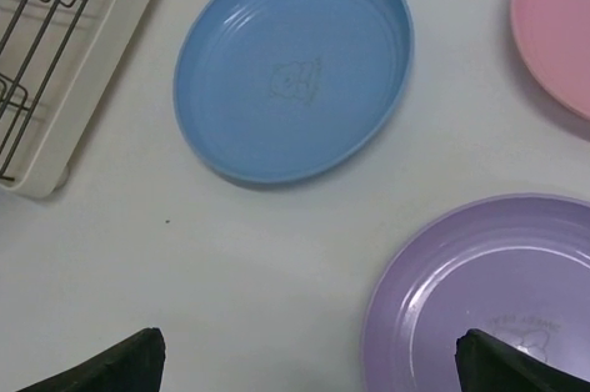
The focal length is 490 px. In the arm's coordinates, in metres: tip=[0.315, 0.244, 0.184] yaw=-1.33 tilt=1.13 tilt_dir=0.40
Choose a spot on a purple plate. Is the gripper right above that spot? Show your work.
Purple plate: at (554, 275)
Spot straight below the gripper: (405, 367)
Gap right in the picture ≈ 0.098 m
Gap up in the picture ≈ 0.055 m
Picture right, in the arm's axes = (cos(yaw), sin(yaw)) = (cos(-1.33), sin(-1.33)) = (0.238, -0.971)
Picture up, in the arm's axes = (-sin(yaw), cos(yaw)) = (0.971, 0.238)
Move = gap right × picture right + gap up × picture up = 0.098 × (0.238, -0.971) + 0.055 × (0.971, 0.238) = (0.077, -0.082) m
Target = tip + move = (0.315, 0.244) + (0.077, -0.082) = (0.392, 0.162) m
Distance to move = √(0.077² + (-0.082)²) = 0.112 m
Lined up (within 0.02 m)? 0.112 ≥ 0.02, so no
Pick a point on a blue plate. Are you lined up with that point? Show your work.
Blue plate: at (296, 59)
Spot straight below the gripper: (405, 367)
Gap right in the picture ≈ -0.073 m
Gap up in the picture ≈ 0.251 m
Picture right, in the arm's axes = (cos(yaw), sin(yaw)) = (cos(-1.33), sin(-1.33)) = (0.238, -0.971)
Picture up, in the arm's axes = (-sin(yaw), cos(yaw)) = (0.971, 0.238)
Move = gap right × picture right + gap up × picture up = -0.073 × (0.238, -0.971) + 0.251 × (0.971, 0.238) = (0.226, 0.131) m
Target = tip + move = (0.315, 0.244) + (0.226, 0.131) = (0.541, 0.375) m
Distance to move = √(0.226² + 0.131²) = 0.261 m
Lined up (within 0.02 m)? 0.261 ≥ 0.02, so no
